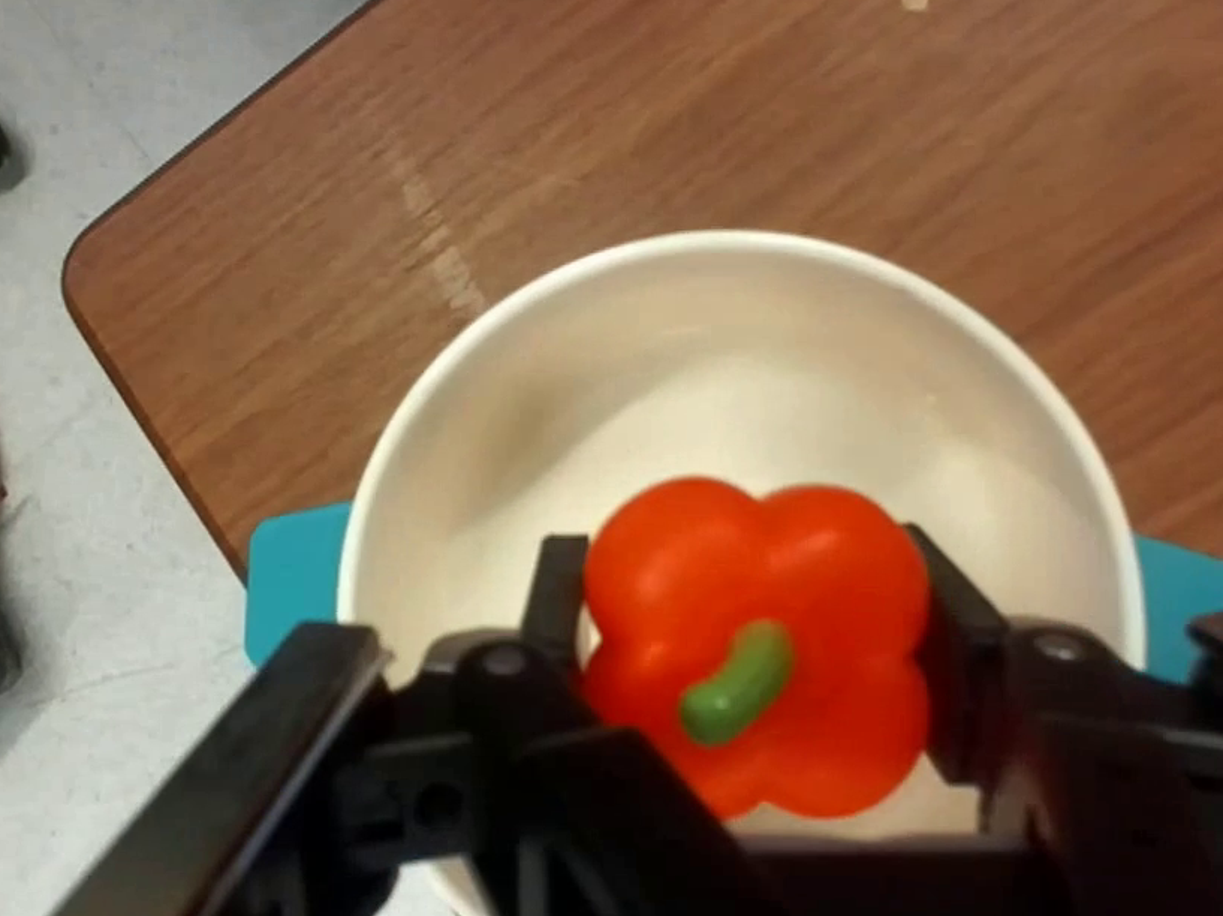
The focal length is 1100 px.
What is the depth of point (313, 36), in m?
0.991
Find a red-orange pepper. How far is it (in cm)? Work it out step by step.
Location: (753, 594)
Edges: (598, 648), (915, 648)
Size in the image = 915 - 598 = 317 px
True size: about 3.9 cm
Distance from the camera = focal length * true size / size in the image = 1100 * 3.9 / 317 = 13.5 cm
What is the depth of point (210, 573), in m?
1.001
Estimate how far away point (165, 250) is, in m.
0.246
